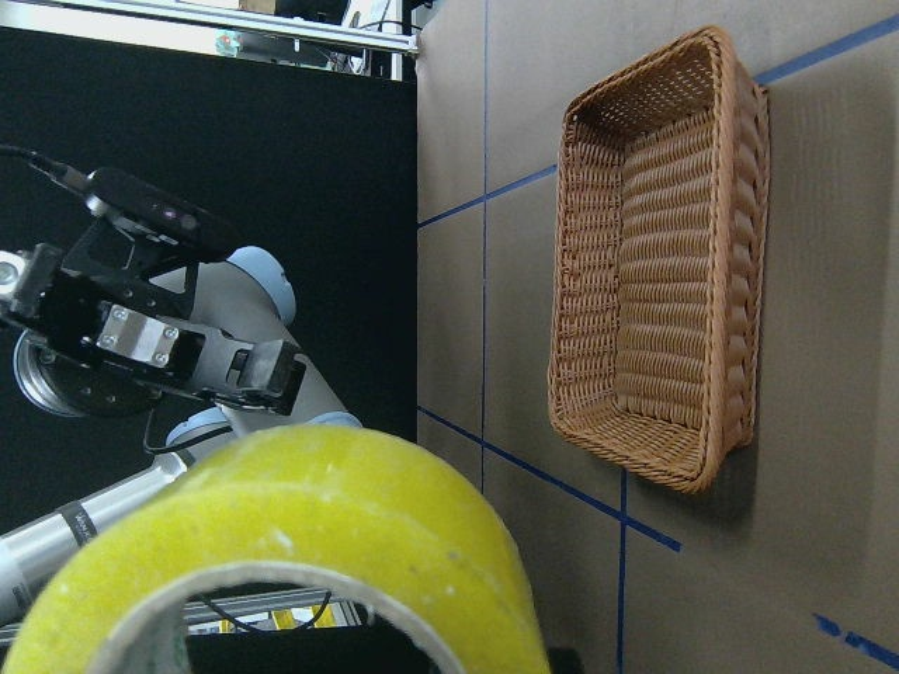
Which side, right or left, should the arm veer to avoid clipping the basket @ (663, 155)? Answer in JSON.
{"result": "left"}

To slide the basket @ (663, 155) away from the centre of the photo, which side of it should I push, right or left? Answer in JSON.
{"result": "left"}

